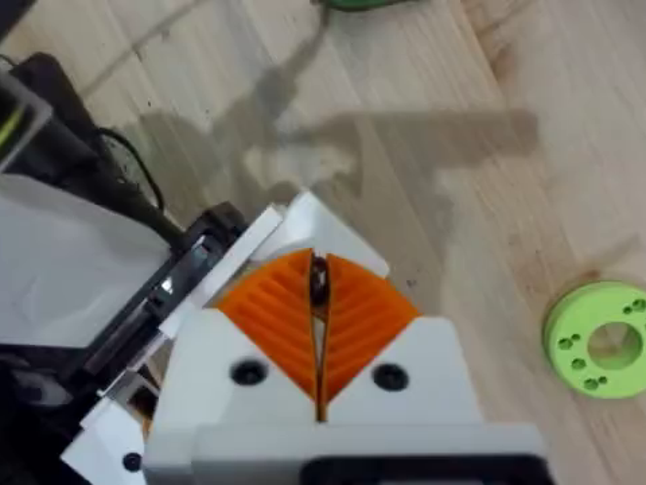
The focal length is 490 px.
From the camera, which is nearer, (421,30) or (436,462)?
(436,462)

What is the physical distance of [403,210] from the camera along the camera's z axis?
37.3 cm

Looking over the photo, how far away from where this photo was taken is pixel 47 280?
162 millimetres

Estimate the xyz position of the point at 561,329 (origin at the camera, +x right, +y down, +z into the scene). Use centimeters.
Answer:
(17.2, 6.3, 36.2)

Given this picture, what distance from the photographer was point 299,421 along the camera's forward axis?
10.2 centimetres

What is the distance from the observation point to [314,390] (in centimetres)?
11.6

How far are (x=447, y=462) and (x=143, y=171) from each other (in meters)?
0.340

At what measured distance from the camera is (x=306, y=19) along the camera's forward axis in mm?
351

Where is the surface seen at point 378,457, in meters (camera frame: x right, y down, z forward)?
(0.010, 0.039, 0.091)

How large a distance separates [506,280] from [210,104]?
26.0cm

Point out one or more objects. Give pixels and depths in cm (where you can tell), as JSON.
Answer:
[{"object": "holder", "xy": [565, 337], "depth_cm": 36.4}, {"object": "small dark screw", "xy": [315, 282]}]

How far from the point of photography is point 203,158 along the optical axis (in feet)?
1.235

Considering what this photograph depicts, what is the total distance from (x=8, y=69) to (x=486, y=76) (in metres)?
0.361

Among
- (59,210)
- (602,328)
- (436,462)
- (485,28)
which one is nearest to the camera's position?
(436,462)

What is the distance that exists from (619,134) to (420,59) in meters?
0.149

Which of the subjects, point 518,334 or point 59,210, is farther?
point 518,334

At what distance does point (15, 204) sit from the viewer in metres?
0.136

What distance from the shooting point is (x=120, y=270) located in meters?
0.184
